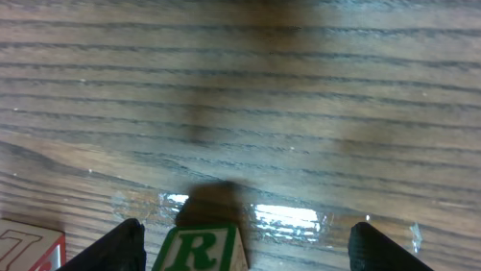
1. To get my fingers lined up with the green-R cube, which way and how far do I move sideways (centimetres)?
left by 1.8 cm
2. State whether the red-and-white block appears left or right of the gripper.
left
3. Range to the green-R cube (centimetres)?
10.4 cm
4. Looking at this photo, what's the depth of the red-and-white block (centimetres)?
12.5 cm
